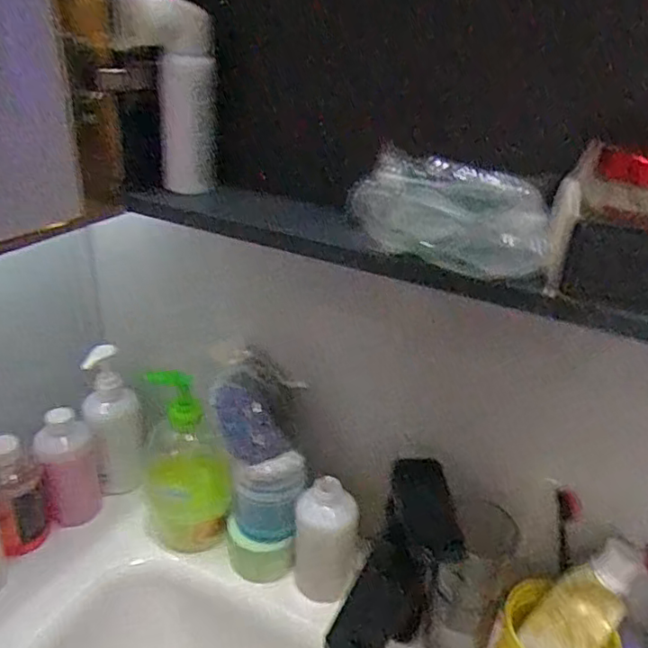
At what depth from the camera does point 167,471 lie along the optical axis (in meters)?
0.608

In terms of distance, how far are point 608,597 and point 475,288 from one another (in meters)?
0.290

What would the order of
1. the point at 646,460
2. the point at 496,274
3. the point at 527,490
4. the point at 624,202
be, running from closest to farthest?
the point at 624,202, the point at 496,274, the point at 646,460, the point at 527,490

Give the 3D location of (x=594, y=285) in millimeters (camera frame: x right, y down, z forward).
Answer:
(153, -22, 339)

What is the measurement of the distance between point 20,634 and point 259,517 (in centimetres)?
25.9

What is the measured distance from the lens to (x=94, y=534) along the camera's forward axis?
63.4 cm

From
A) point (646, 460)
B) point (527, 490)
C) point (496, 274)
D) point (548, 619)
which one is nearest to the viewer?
point (496, 274)

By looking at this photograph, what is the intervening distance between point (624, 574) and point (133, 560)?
460 mm

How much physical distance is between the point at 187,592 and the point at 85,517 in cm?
13.9

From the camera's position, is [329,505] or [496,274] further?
[329,505]

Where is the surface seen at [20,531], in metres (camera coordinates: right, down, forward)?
(-0.302, 0.206, 0.596)

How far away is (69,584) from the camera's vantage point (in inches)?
23.82

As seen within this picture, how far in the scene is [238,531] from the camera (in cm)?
58.2

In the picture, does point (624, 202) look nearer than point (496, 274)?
Yes

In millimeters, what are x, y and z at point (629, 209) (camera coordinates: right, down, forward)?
(166, -62, 326)

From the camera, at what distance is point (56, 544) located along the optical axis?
625 mm

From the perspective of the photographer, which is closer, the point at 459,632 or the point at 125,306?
the point at 459,632

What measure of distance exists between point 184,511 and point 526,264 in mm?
434

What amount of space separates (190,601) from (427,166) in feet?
1.615

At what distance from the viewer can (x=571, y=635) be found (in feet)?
1.608

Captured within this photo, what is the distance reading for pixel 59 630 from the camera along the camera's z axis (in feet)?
1.929

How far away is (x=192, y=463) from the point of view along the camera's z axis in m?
0.609

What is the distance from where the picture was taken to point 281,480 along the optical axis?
1.790ft
